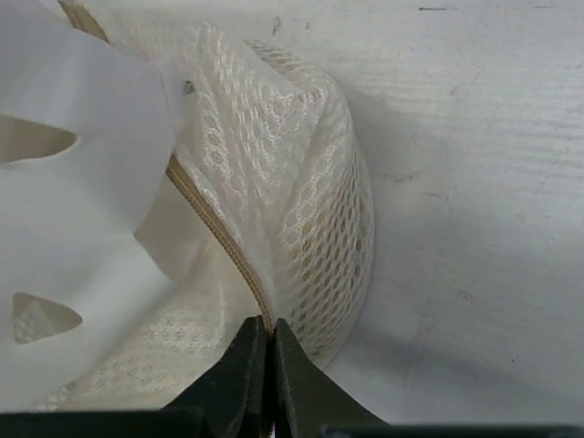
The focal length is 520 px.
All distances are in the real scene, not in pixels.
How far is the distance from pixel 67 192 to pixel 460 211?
4.86 inches

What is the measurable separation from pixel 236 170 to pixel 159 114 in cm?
2.4

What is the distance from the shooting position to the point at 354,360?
19.4cm

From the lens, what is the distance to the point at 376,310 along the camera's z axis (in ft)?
0.625

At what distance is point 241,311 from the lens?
5.71 inches

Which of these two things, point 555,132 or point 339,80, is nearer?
point 555,132

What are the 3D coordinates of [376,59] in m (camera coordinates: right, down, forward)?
(0.030, -0.058, 0.192)

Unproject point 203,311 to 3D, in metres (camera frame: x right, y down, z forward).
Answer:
(-0.026, 0.028, 0.150)

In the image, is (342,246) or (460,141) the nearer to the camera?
(342,246)

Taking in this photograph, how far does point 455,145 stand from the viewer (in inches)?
6.98

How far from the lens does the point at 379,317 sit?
0.190 m

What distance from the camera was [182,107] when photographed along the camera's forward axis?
0.459 ft

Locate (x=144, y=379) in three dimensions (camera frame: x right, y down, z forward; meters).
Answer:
(-0.045, 0.049, 0.154)

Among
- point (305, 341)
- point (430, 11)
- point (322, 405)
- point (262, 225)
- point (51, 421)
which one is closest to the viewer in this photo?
point (51, 421)

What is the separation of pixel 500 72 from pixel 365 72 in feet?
0.154

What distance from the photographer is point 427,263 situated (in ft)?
0.595

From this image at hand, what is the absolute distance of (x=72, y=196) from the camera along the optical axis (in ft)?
0.380

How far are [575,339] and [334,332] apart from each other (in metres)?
0.074

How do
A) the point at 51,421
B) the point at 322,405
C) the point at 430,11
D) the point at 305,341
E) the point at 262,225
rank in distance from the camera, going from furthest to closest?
the point at 430,11
the point at 305,341
the point at 262,225
the point at 322,405
the point at 51,421

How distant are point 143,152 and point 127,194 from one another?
0.036 feet

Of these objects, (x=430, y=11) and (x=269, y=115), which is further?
(x=430, y=11)

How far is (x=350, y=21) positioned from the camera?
19.7 centimetres

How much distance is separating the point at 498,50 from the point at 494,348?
9.7 centimetres
